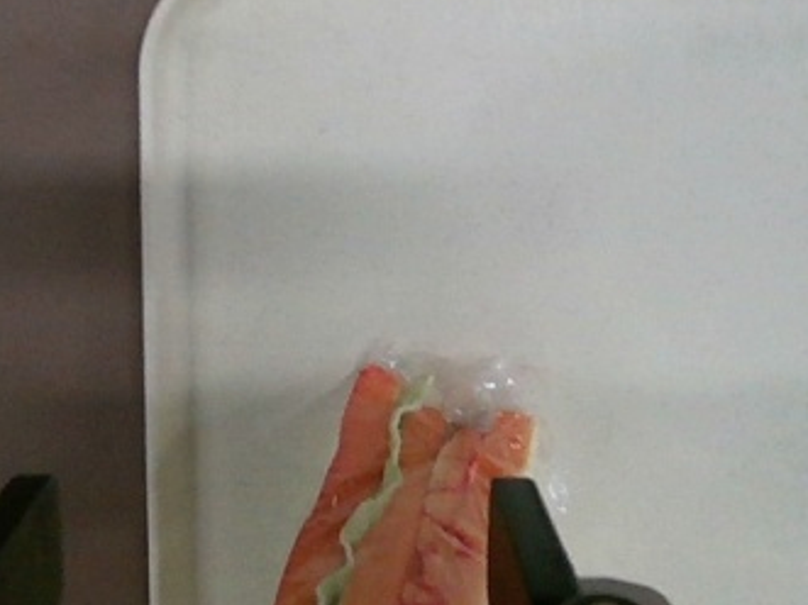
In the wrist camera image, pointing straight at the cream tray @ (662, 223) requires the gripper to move up.
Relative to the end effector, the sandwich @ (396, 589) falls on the right.
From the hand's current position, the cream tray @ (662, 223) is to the right.
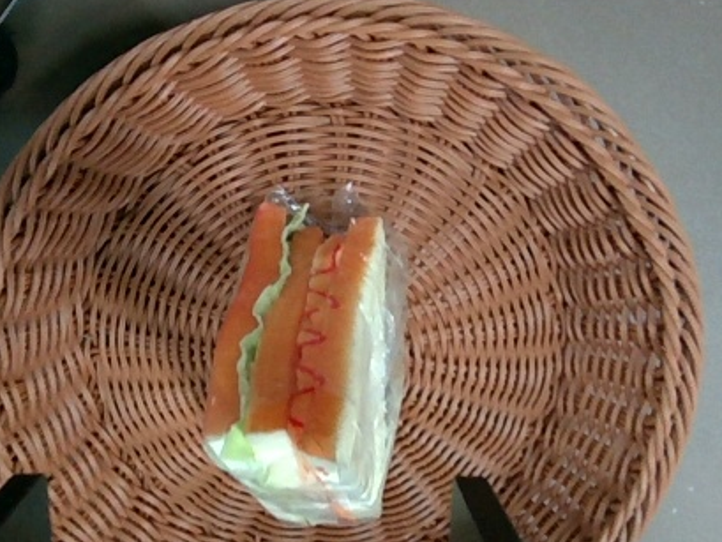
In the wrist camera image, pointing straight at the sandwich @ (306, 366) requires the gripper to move up.
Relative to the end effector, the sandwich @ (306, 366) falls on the right.
